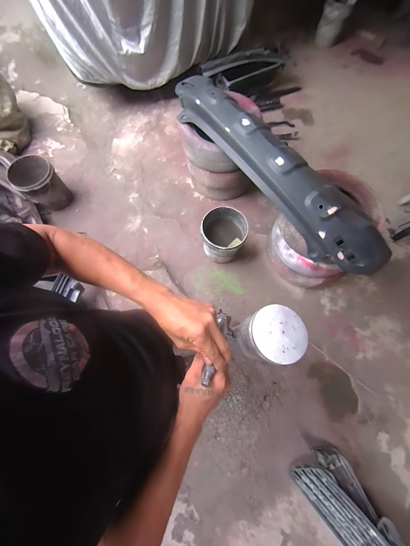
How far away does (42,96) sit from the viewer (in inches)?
72.66

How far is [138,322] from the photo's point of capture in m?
0.409

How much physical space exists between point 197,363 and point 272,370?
1156 mm

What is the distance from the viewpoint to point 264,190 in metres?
1.056

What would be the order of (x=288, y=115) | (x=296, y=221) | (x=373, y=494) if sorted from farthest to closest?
(x=288, y=115)
(x=373, y=494)
(x=296, y=221)

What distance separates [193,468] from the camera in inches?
43.50

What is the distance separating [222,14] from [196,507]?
3317 mm

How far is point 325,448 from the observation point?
1157 mm

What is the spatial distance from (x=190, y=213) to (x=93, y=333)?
1417mm

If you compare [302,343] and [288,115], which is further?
[288,115]

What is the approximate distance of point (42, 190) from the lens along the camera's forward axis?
1.425 m

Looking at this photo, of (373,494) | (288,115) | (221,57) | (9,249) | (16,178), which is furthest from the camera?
(288,115)

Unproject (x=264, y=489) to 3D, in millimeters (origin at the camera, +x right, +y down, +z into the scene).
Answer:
(341, 1229, 1106)

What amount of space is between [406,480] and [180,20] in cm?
343.0

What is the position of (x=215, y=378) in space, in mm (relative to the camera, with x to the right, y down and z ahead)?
(18, 179, 331)

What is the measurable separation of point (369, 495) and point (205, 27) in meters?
3.451

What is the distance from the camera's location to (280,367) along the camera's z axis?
1327 millimetres

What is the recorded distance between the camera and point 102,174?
1.715 m

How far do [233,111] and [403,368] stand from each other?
1.958 metres

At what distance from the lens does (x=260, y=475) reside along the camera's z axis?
1.117m

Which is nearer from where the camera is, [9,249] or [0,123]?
[9,249]

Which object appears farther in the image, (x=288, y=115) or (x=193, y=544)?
(x=288, y=115)

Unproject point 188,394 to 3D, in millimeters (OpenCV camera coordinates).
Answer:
(-29, 210, 335)
